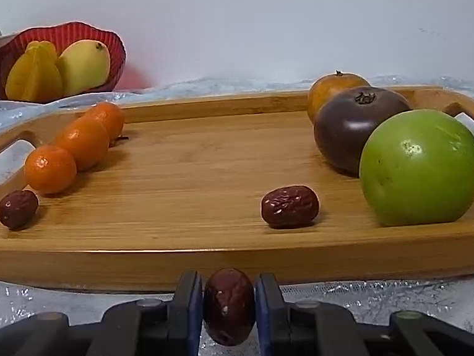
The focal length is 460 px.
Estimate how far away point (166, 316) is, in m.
0.102
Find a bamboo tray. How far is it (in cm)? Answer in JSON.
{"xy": [174, 195], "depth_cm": 28.1}
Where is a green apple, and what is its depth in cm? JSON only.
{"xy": [421, 159], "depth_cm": 18.5}
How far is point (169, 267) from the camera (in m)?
0.196
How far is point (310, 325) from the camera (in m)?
0.098
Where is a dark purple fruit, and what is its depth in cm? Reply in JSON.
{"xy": [349, 117], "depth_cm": 26.8}
